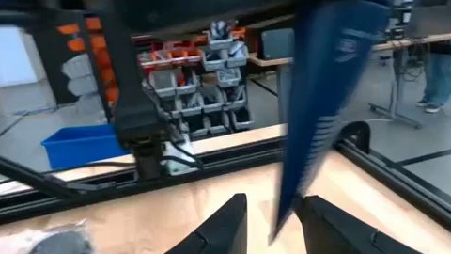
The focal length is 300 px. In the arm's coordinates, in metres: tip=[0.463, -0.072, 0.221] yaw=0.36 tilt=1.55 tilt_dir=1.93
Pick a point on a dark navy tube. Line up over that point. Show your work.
Dark navy tube: pixel (323, 104)
Going straight down, the gripper lands at: (273, 204)
Error right in the picture ≈ 0.017 m
Error up in the picture ≈ -0.003 m
Picture right, in the arm's axes = (cos(yaw), sin(yaw)) = (cos(0.36), sin(0.36)) = (0.936, 0.352)
Picture up, in the arm's axes = (-sin(yaw), cos(yaw)) = (-0.352, 0.936)
Move = error right × picture right + error up × picture up = 0.017 × (0.936, 0.352) + (-0.003) × (-0.352, 0.936) = (0.017, 0.003) m
Target = tip + move = (0.463, -0.072) + (0.017, 0.003) = (0.480, -0.069) m
Distance to move = √(0.017² + 0.003²) = 0.017 m
Already lined up (within 0.02 m)? 0.017 < 0.02, so yes
